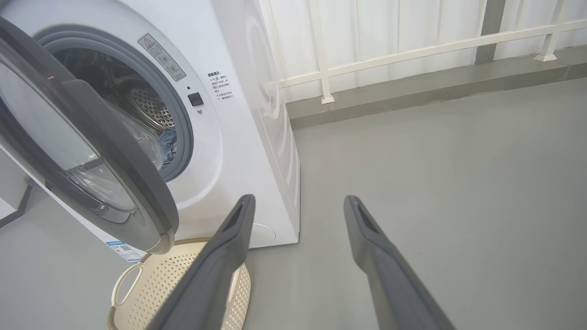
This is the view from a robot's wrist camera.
Operator: So how far away from us is the clothes @ (169,141) in this picture? Answer in a sentence.
Robot: Seen from the camera, the clothes @ (169,141) lie at a depth of 22.7 in.
Operator: Of the two, the spot at (526,297) and the spot at (453,29), which is closest to the camera? Answer in a sentence.
Robot: In the comparison between the spot at (526,297) and the spot at (453,29), the closer to the camera is the spot at (526,297).
Operator: What's the 3D distance the clothes @ (169,141) to the spot at (467,185)? Tell me briefly.
Robot: Straight-line distance, the clothes @ (169,141) to the spot at (467,185): 32.2 in.
Operator: i need the depth for the spot at (61,261)
Answer in a sentence.
Robot: The spot at (61,261) appears at a camera distance of 32.0 in.
Operator: Identify whichever of the white railing @ (414,53) and the spot at (467,185) lies farther from the camera. Answer in a sentence.
Robot: Out of the white railing @ (414,53) and the spot at (467,185), the one further from the camera is the white railing @ (414,53).
Operator: By how much does the camera's distance to the spot at (326,110) exceed its distance to the spot at (233,57)? Answer in a sentence.
Robot: Behind the spot at (233,57), at a greater camera distance, sits the spot at (326,110), by 28.9 in.
